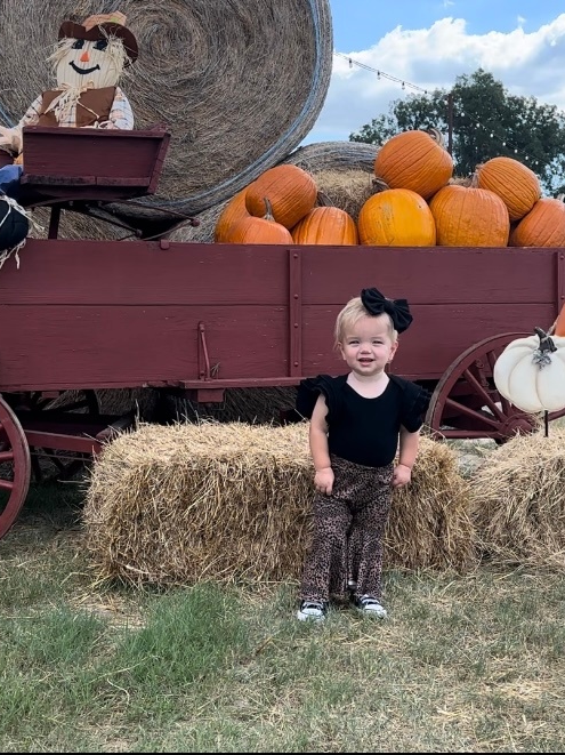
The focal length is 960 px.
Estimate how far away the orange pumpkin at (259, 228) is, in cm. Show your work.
Edge pixels: (227, 236), (292, 237)
Actual span ≈ 31.2 cm
Span in the image = √((292 − 227)² + (237 − 236)²) = 65 px
Distance = focal length × actual span ÷ span in the image = 960 × 31.2 ÷ 65 = 460.8 cm
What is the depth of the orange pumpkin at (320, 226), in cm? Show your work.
Edge pixels: (291, 231), (357, 232)
Actual span ≈ 32.9 cm
Span in the image = √((357 − 291)² + (232 − 231)²) = 66 px
Distance = focal length × actual span ÷ span in the image = 960 × 32.9 ÷ 66 = 478.5 cm
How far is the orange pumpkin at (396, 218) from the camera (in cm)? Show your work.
Edge pixels: (357, 222), (435, 222)
Actual span ≈ 38.7 cm
Span in the image = 435 − 357 = 78 px
Distance = focal length × actual span ÷ span in the image = 960 × 38.7 ÷ 78 = 476.3 cm
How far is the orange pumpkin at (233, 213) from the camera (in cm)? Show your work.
Edge pixels: (245, 199), (213, 240)
Actual span ≈ 27.0 cm
Span in the image = √((245 − 213)² + (240 − 199)²) = 52 px
Distance = focal length × actual span ÷ span in the image = 960 × 27.0 ÷ 52 = 498.5 cm
